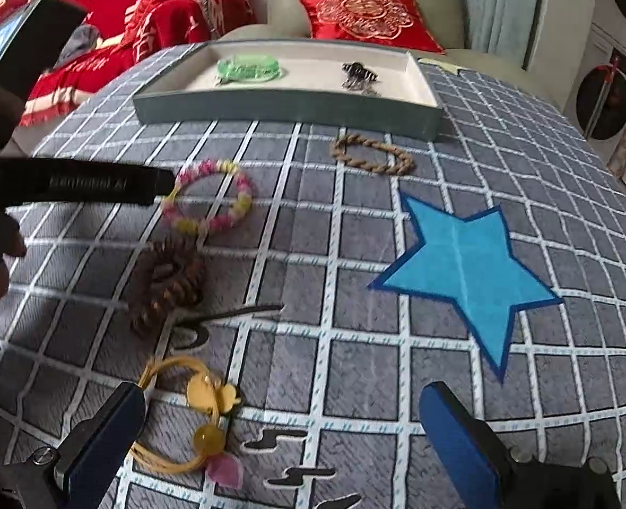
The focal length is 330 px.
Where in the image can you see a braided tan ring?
[372,154]

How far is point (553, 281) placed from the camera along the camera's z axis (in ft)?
0.60

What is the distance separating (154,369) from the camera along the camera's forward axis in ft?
0.44

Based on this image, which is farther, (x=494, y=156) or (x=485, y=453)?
(x=494, y=156)

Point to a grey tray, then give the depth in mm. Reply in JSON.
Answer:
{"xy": [279, 109], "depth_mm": 270}

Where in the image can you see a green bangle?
(250, 67)

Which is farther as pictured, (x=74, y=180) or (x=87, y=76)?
(x=87, y=76)

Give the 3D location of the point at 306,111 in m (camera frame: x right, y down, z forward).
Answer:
(-0.003, -0.127, 0.269)

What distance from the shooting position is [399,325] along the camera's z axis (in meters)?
0.16

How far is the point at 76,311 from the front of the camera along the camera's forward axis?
5.98 inches

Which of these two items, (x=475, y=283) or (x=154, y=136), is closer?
(x=475, y=283)

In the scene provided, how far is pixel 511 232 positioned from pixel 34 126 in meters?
1.56

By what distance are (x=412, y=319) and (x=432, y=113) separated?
188 millimetres

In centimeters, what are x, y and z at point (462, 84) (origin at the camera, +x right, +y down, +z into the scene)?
(23.0, -26.2, 41.1)

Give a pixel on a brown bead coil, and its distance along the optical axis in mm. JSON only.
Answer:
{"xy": [168, 286], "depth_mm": 162}

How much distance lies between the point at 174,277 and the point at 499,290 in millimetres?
190

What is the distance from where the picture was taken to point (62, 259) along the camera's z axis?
0.580 feet

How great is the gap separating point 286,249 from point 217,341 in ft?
0.22

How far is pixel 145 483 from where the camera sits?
0.10m

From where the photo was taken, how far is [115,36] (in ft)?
3.63

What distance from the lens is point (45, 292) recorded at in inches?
6.25

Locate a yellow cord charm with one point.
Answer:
[197,403]

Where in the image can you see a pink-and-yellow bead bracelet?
(208,196)
